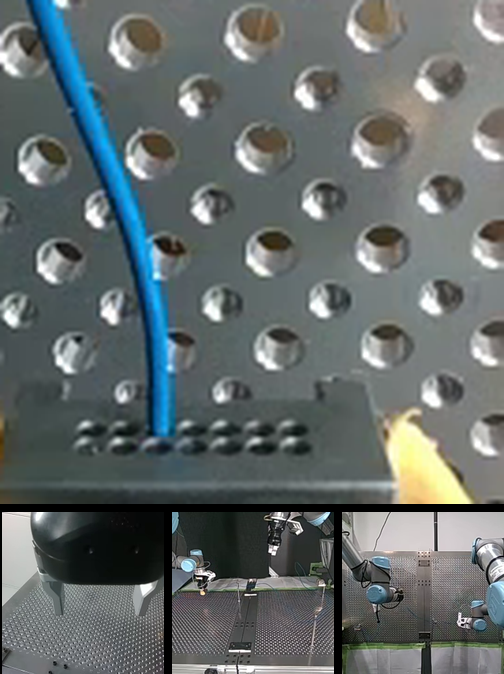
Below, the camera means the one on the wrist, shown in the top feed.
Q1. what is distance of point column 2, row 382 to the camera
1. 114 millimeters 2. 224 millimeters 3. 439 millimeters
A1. 2

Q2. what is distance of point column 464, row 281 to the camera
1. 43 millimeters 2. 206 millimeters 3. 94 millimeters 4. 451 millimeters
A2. 2

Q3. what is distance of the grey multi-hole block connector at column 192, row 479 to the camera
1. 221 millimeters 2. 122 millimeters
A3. 2

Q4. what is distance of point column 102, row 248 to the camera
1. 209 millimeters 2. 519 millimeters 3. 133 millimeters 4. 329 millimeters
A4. 1

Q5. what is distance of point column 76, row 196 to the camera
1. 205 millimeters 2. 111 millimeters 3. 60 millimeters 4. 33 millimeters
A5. 1

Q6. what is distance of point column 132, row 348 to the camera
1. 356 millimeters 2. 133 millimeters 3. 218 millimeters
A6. 3

